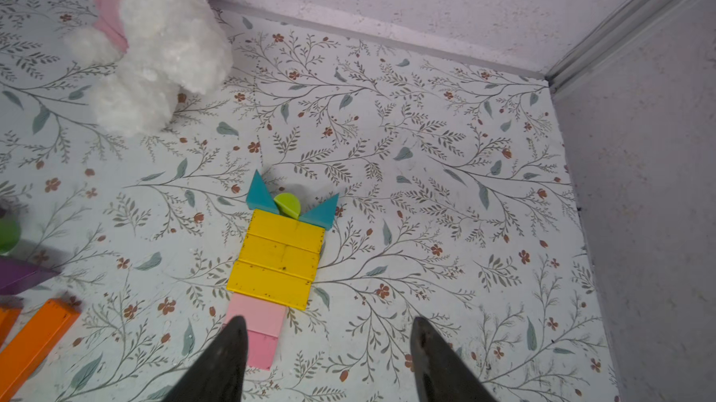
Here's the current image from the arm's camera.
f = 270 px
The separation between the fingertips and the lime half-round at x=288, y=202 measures 235 mm.
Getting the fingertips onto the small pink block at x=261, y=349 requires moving 71 mm left, 182 mm down and 113 mm forward.
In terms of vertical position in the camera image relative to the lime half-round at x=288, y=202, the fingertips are further down.
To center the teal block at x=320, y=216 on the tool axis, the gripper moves 13 mm left and 92 mm down.
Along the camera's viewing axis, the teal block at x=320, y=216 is 323 mm out.
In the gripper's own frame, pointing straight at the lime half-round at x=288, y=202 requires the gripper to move down.
